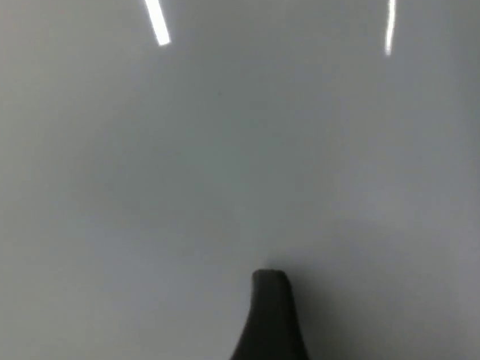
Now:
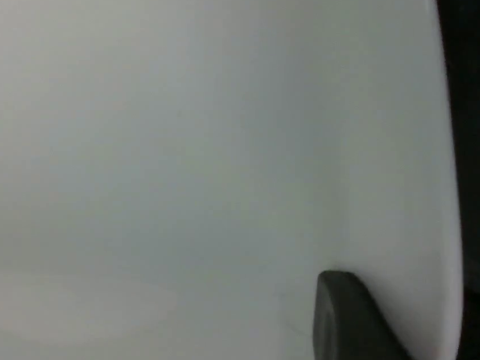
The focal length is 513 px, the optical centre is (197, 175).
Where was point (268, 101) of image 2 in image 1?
[233, 85]
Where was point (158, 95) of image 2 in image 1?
[96, 90]
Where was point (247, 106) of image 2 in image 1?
[208, 94]
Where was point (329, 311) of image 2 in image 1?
on the gripper
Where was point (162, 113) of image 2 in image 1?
[104, 112]
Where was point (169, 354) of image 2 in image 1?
out of view
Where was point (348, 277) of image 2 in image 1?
on the gripper
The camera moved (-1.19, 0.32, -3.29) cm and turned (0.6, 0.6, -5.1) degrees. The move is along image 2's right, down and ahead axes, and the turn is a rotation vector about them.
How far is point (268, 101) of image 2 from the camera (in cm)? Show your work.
Same point in image 1: (233, 85)
Lens distortion: small
With the camera's turn undone = (233, 85) rotated by (-0.6, -0.6, 5.1) degrees = (235, 94)
Shift in x = 235 - 268 = -33 px
Pixels from centre = 235 - 197 = 38 px
Depth = (focal length × move right - pixels from centre × move ahead) / shift = (513 × (-1.19) - 38 × (-3.29)) / (-33) = (-610.47 - (-125.02)) / (-33) = -485.45 / (-33) = 14.7 cm
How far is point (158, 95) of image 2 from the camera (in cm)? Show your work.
Same point in image 1: (96, 90)
Lens distortion: small
With the camera's turn undone = (96, 90) rotated by (-0.6, -0.6, 5.1) degrees = (98, 86)
Shift in x = 98 - 158 = -60 px
Pixels from centre = 98 - 197 = -99 px
Depth = (focal length × move right - pixels from centre × move ahead) / shift = (513 × (-1.19) - (-99) × (-3.29)) / (-60) = (-610.47 - 325.71) / (-60) = -936.18 / (-60) = 15.6 cm
